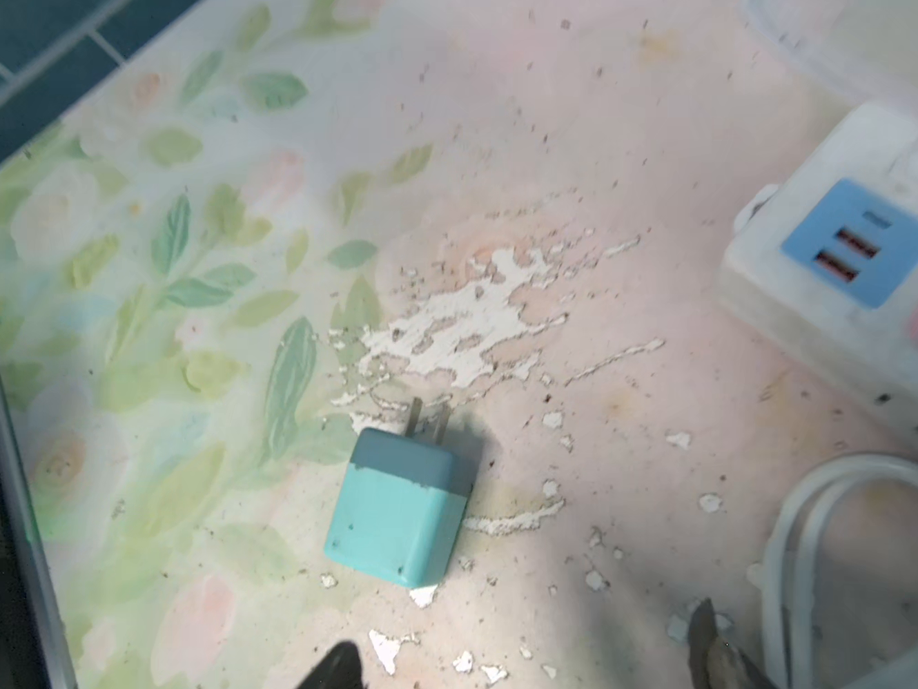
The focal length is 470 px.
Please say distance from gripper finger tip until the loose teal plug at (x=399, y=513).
7.8cm
